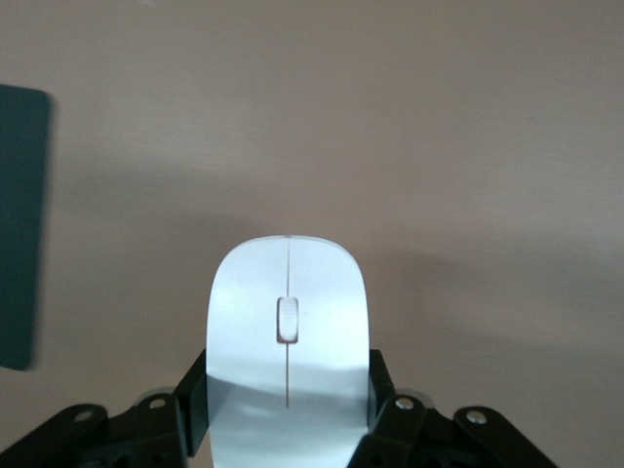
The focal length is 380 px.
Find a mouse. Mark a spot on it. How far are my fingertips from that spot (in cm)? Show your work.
Where the fingertips would meet: pixel (291, 381), depth ≈ 16.4 cm
Mouse: pixel (287, 335), depth ≈ 13.0 cm
Forward = object depth − fingertip depth = 13.0 − 16.4 = -3.4 cm
Right of the fingertips ≈ 0.1 cm
Down from the fingertips ≈ -2.9 cm
Distance = √(forward² + right² + down²) = √((-3.4)² + 0.1² + (-2.9)²) = 4.5 cm
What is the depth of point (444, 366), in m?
0.236
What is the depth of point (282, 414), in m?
0.129
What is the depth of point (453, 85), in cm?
21.8
